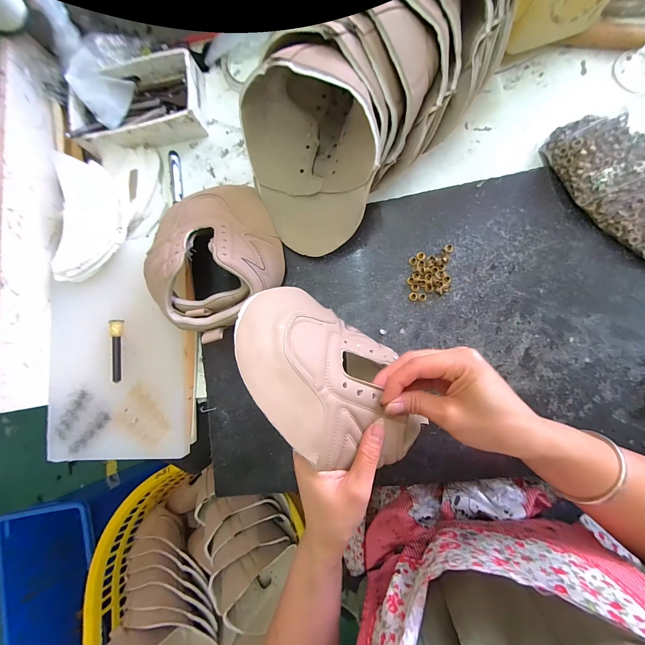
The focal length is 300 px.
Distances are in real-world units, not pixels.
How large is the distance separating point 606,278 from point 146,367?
0.569m

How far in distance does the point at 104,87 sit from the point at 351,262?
42.6 centimetres

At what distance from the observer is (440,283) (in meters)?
0.356

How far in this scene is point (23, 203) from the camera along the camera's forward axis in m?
0.403

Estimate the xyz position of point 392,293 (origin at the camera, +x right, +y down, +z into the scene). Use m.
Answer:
(0.086, -0.036, 0.369)

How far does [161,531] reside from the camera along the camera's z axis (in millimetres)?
709

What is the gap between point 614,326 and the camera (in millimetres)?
329

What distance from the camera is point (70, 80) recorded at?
412 millimetres

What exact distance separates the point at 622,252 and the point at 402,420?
0.316 m

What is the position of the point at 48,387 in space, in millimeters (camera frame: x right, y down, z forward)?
(-385, 91, 423)

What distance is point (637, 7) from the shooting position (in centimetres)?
35.5

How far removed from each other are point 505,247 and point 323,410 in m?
0.291

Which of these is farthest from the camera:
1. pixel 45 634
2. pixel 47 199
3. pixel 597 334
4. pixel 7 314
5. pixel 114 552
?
pixel 45 634

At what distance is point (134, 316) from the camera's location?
41.3 cm

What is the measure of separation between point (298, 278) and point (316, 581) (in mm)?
306

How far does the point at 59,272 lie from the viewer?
416 mm

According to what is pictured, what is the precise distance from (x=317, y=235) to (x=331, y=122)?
0.146 m

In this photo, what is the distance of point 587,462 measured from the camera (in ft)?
0.712

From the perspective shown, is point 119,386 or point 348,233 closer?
point 348,233

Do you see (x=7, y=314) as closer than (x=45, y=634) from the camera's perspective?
Yes

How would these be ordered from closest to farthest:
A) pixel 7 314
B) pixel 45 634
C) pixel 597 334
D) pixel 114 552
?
1. pixel 597 334
2. pixel 7 314
3. pixel 114 552
4. pixel 45 634

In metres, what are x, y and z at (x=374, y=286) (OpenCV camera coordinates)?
(0.065, -0.045, 0.373)

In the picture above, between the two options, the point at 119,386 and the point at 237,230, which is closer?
the point at 237,230
